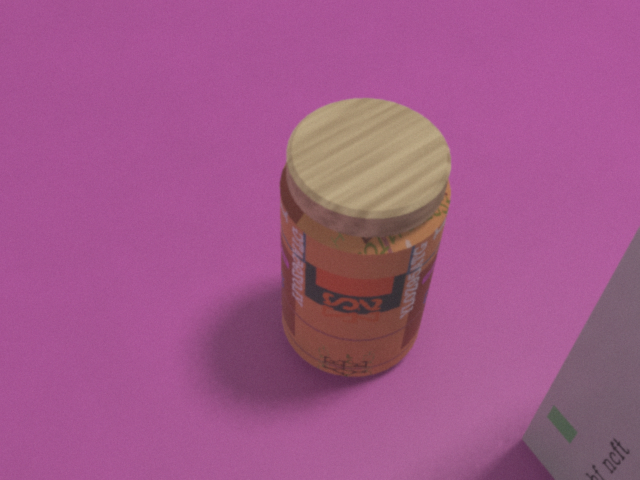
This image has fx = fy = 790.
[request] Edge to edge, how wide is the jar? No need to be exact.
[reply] 65 mm.
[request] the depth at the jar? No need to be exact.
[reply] 292 mm.
